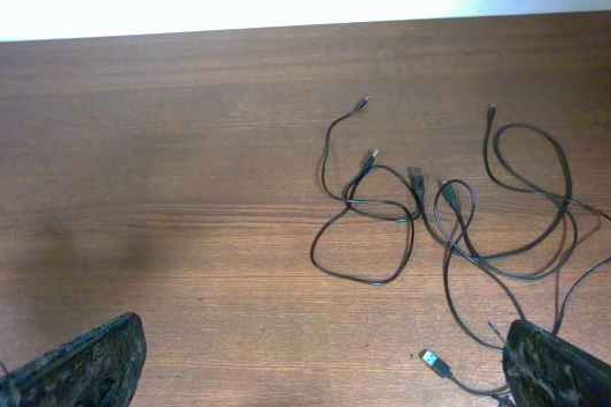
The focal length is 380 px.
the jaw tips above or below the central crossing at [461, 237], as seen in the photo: Below.
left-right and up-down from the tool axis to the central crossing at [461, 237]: 170 millimeters right and 176 millimeters down.
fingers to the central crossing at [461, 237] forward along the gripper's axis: 348 millimeters.
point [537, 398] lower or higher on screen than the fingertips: Lower.
